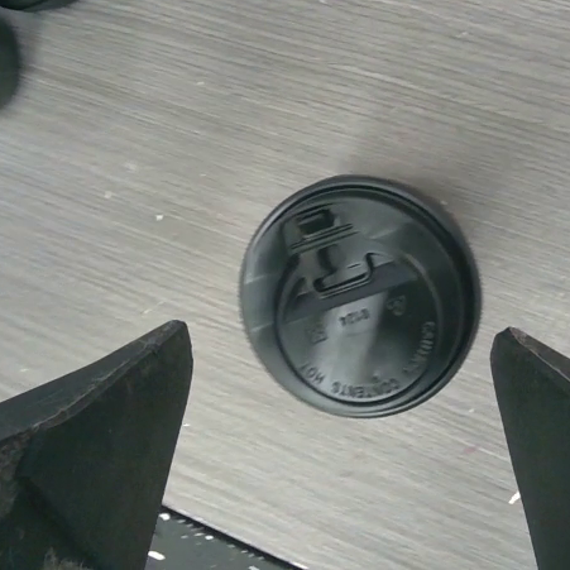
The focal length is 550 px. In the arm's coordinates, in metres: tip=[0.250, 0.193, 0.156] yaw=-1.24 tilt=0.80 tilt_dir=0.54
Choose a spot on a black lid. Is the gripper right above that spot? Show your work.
Black lid: pixel (359, 286)
Going straight down, the gripper lands at: (366, 314)
Error right in the picture ~ -0.002 m
Error up in the picture ~ 0.010 m
Picture right, in the arm's axes = (cos(yaw), sin(yaw)) = (cos(-1.24), sin(-1.24)) = (0.325, -0.946)
Picture up, in the arm's axes = (-sin(yaw), cos(yaw)) = (0.946, 0.325)
Move = error right * picture right + error up * picture up = -0.002 * (0.325, -0.946) + 0.010 * (0.946, 0.325) = (0.009, 0.005) m
New position = tip + move = (0.250, 0.193) + (0.009, 0.005) = (0.259, 0.198) m
Distance to move = sqrt(0.009**2 + 0.005**2) = 0.010 m
Lined up (within 0.02 m)? 0.010 < 0.02, so yes
